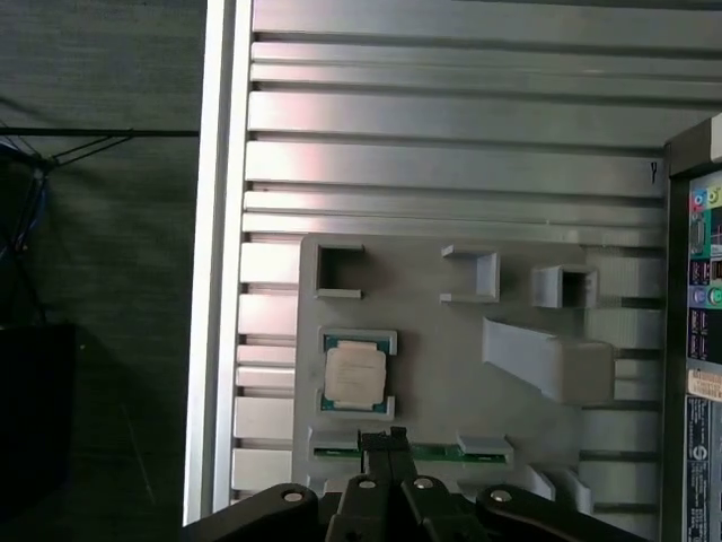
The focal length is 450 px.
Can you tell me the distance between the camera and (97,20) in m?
1.24

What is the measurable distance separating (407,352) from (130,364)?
1.09 metres

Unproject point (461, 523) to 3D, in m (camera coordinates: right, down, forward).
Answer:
(0.021, 0.050, 0.090)

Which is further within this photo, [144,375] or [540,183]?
[144,375]

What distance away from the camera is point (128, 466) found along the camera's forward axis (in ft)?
3.87

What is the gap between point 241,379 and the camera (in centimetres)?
34.7

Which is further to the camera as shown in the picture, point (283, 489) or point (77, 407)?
point (77, 407)

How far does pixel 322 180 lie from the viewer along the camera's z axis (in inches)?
13.81

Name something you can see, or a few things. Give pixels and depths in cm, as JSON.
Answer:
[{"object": "fixture", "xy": [451, 377], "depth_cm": 33.9}, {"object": "thin green memory stick", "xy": [434, 452], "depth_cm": 32.5}]

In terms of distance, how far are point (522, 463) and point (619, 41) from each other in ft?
1.12

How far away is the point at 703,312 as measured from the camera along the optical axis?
1.031 ft

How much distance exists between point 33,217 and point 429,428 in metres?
1.29

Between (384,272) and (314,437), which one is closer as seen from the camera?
(314,437)

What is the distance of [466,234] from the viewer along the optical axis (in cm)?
34.9

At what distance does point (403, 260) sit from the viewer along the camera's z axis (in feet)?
1.12

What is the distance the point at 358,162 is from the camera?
35.1 centimetres

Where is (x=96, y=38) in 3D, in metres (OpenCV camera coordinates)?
(-0.736, -0.664, 1.241)

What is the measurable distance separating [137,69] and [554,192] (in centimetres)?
128.0
